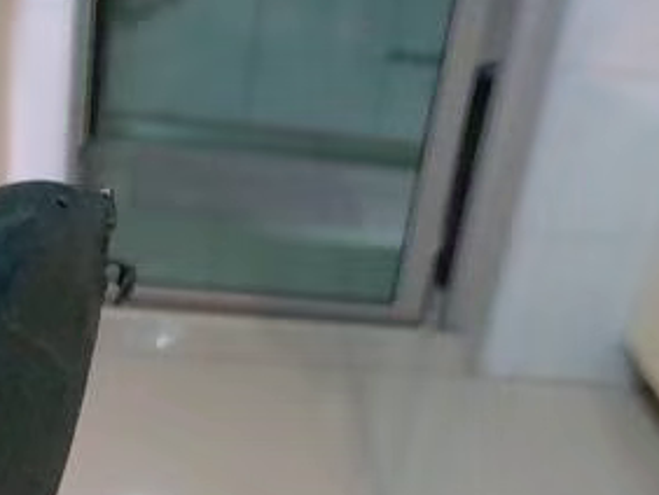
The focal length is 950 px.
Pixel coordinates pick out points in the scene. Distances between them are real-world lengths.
Straight-line distance, the spot at (85, 267) to the spot at (92, 304)?
Answer:
5 mm
If I'm looking through this camera, how far away is the spot at (12, 211)?
Answer:
83 mm
How far off is the spot at (31, 108) from whoever took this picture?
Answer:
1195 mm
Please report the distance between the lens and the spot at (85, 267).
Answer:
93 mm
Length of the straight line joining the spot at (31, 108) and the spot at (12, 211)?
Answer:
1179 mm
At what distance from the camera does the spot at (92, 304) appear?
Answer:
96 mm
